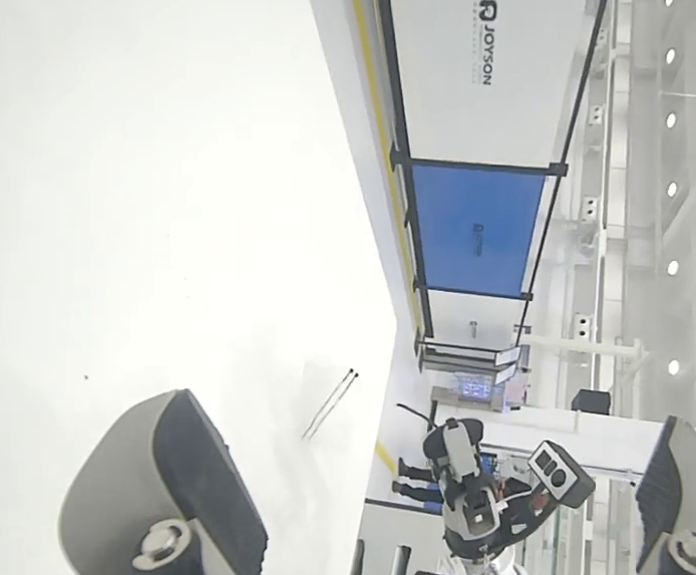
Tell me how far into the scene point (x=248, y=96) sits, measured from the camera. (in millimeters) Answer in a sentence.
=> The distance from the camera to point (x=248, y=96) is 396 mm.
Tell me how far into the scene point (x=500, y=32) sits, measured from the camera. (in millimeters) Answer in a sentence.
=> The distance from the camera to point (x=500, y=32) is 2221 mm.
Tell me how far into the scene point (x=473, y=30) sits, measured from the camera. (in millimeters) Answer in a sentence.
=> The distance from the camera to point (x=473, y=30) is 2264 mm.
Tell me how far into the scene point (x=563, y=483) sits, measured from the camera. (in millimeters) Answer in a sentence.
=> The distance from the camera to point (x=563, y=483) is 364 mm.
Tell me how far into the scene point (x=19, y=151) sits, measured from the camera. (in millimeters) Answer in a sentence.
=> The distance from the camera to point (x=19, y=151) is 229 mm.
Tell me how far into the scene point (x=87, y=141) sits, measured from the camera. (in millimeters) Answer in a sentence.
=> The distance from the camera to point (x=87, y=141) is 261 mm.
